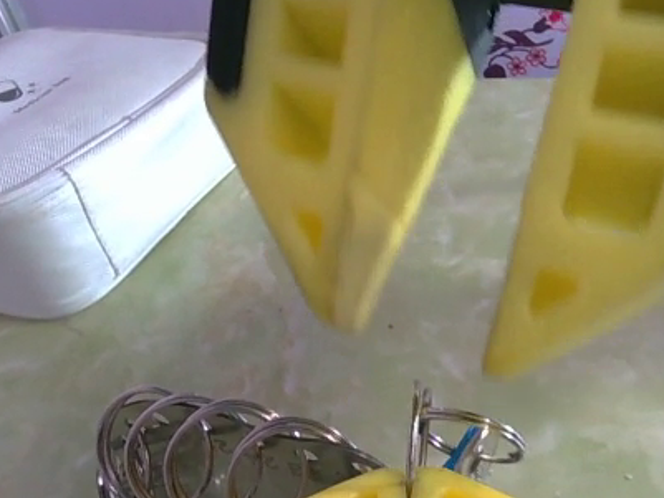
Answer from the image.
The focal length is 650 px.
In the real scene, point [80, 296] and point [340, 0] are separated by 0.388 m, point to point.
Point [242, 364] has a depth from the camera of 0.377 m.
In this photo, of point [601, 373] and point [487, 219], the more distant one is point [487, 219].
